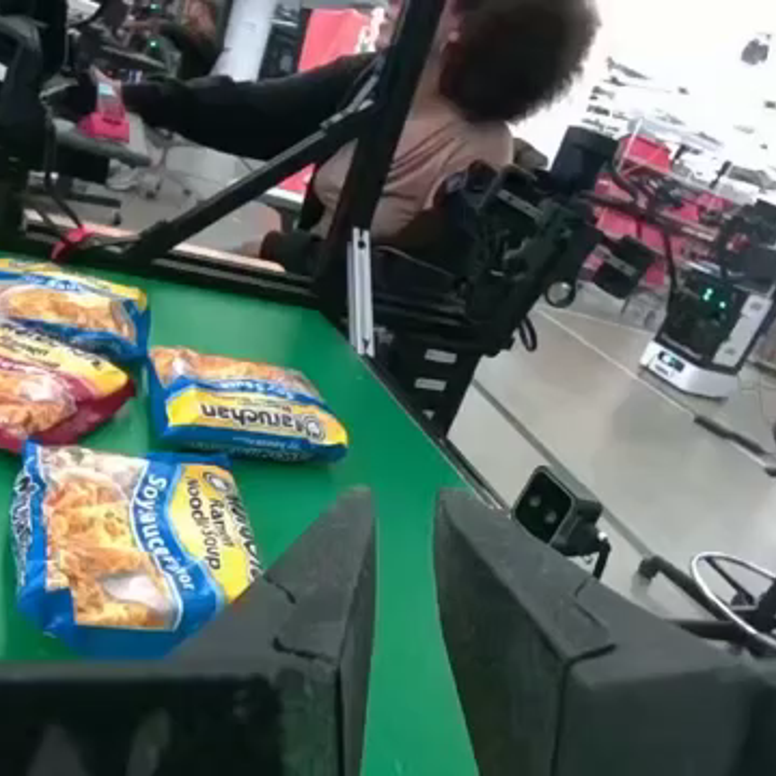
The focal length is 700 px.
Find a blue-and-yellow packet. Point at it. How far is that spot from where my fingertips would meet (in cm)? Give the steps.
Where the fingertips would meet: pixel (406, 516), depth ≈ 11.0 cm
Blue-and-yellow packet: pixel (233, 406), depth ≈ 47.0 cm
Forward = object depth - fingertip depth = 47.0 - 11.0 = 36.0 cm
Right of the fingertips ≈ -8.3 cm
Down from the fingertips ≈ -1.1 cm
Straight-line distance = √(forward² + right² + down²) = √(36.0² + (-8.3)² + (-1.1)²) = 37.0 cm
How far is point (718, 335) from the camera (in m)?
3.977
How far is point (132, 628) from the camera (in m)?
0.275
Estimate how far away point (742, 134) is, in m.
4.000
